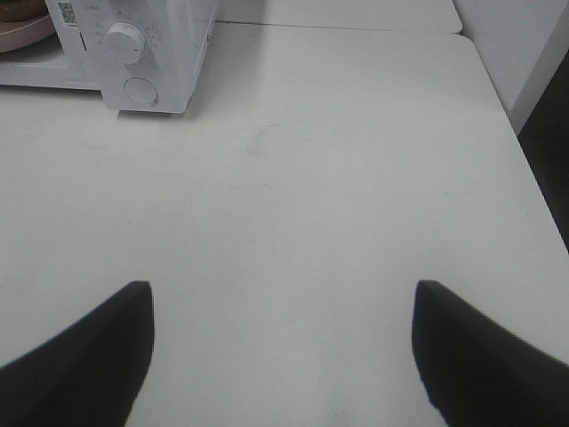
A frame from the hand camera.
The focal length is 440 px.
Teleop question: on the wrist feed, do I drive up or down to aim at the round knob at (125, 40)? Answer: up
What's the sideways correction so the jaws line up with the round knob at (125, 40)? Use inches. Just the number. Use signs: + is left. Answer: +5.8
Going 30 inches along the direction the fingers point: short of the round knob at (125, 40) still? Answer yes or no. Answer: No
